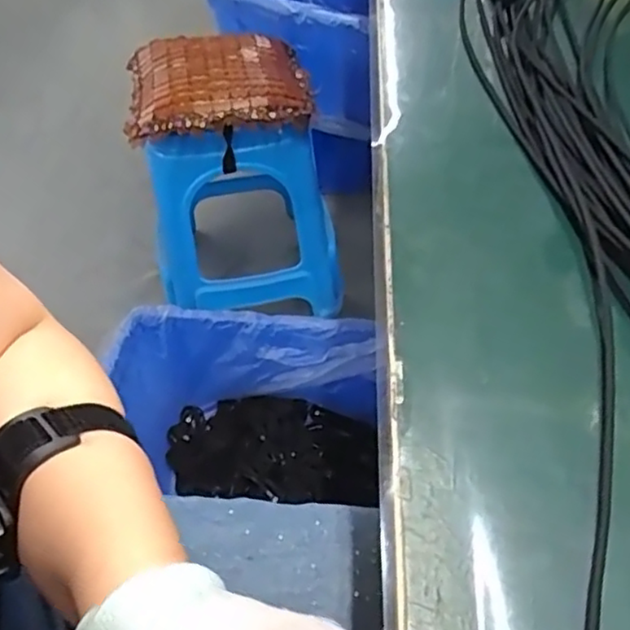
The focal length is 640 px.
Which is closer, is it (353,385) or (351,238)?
(353,385)

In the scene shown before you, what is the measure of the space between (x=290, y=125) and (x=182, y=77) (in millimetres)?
181

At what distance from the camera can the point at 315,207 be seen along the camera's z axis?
1.19m

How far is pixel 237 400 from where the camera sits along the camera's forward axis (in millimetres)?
1118

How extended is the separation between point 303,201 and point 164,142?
28.2 centimetres

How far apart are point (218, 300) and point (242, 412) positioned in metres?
0.23

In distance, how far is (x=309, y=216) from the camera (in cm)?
119.7

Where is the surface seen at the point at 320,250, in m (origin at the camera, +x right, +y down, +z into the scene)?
(0.010, -0.123, 1.227)

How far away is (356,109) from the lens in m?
1.21

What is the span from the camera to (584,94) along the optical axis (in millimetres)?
470

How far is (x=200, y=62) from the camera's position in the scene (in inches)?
41.32

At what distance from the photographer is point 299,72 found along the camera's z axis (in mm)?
1081

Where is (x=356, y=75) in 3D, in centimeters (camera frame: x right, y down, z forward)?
(7.5, -42.8, 115.1)

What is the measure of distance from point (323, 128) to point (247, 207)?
10.25 inches

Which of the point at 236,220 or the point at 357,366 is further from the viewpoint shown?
the point at 236,220

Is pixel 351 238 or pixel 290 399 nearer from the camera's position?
pixel 290 399

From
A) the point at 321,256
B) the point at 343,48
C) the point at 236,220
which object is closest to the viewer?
the point at 343,48

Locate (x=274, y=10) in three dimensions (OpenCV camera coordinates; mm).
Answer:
(-71, -533, 1129)

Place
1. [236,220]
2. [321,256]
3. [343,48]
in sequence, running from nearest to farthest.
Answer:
[343,48], [321,256], [236,220]

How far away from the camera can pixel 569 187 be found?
42.0 centimetres

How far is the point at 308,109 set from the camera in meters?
1.01

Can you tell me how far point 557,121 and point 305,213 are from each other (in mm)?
760

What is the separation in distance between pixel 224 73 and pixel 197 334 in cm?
42.0
